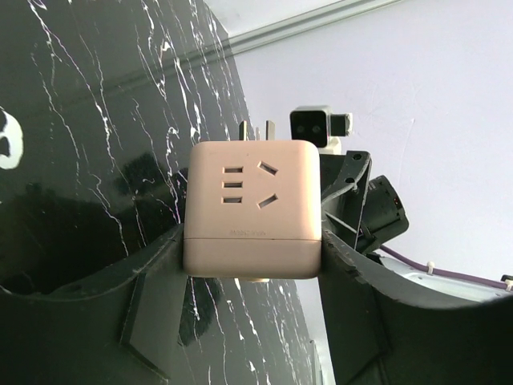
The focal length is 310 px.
Jaw opening for the white plug adapter at (253, 200)?
A. 2.7 cm
B. 5.5 cm
C. 1.9 cm
D. 3.8 cm
B
please estimate depth for the white plug adapter at (253, 200)
A. 22.7 cm
B. 12.6 cm
B
